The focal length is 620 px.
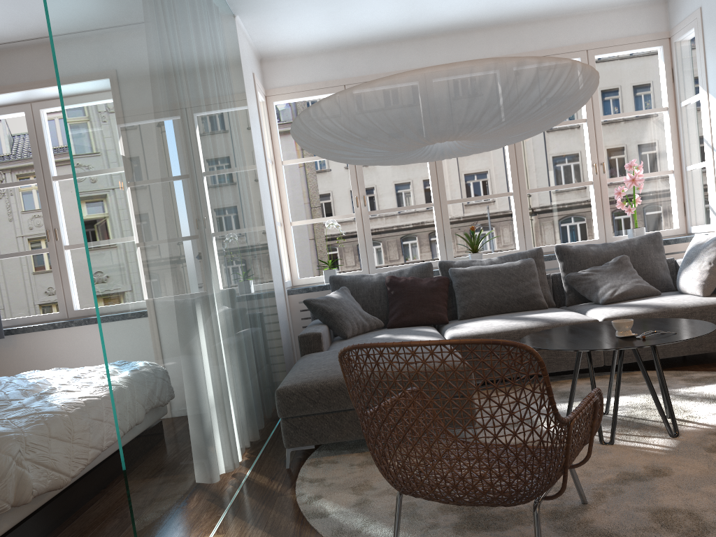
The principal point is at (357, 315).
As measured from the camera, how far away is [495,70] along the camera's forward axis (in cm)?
232

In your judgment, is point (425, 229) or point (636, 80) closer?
point (636, 80)

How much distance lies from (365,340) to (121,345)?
2.41 meters

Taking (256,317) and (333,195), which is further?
(333,195)

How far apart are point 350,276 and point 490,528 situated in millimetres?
3011

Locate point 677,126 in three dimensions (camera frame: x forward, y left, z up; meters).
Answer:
(5.27, -2.73, 1.61)

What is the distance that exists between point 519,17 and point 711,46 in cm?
147

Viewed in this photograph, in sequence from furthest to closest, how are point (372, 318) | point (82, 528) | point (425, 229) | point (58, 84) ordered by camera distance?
point (425, 229) > point (372, 318) > point (82, 528) > point (58, 84)

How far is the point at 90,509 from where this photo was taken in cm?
284

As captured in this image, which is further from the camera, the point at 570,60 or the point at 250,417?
the point at 250,417

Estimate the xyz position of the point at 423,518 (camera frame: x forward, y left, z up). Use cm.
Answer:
(223, -24, -73)

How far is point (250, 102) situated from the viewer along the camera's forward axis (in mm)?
4549

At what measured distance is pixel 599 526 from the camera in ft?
6.56

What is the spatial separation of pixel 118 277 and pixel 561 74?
1.84m

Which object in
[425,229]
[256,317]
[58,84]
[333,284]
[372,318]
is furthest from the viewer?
[425,229]

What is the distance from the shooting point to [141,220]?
2.05m

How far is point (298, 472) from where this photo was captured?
9.72 ft

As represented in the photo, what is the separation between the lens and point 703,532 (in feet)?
6.16

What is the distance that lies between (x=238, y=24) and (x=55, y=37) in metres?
3.17

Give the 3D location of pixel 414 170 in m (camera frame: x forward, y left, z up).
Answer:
(59.32, -5.47, 13.82)

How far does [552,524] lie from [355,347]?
91 centimetres

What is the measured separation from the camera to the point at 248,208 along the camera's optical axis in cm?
394

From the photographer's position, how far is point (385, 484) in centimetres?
262
